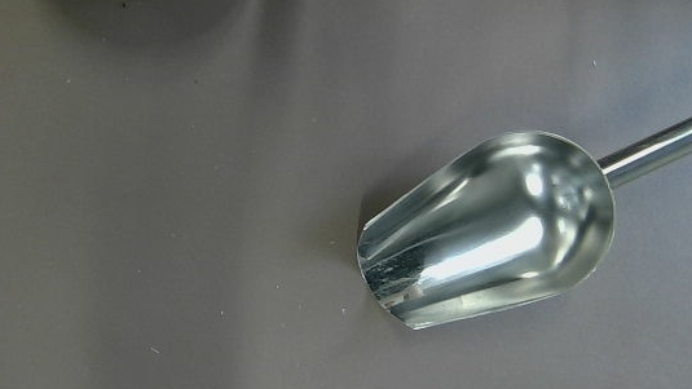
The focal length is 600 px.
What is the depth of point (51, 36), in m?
0.37
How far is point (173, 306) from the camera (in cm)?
36.9
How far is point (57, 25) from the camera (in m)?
0.37
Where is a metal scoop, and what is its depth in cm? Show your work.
Location: (492, 229)
Edges: (530, 131), (573, 283)
Apparent size = √((573 − 530)² + (283 − 131)²) = 158 px
Physical size ≈ 9.0 cm
Distance from the camera = focal length × physical size ÷ apparent size = 600 × 9.0 ÷ 158 = 34.2 cm
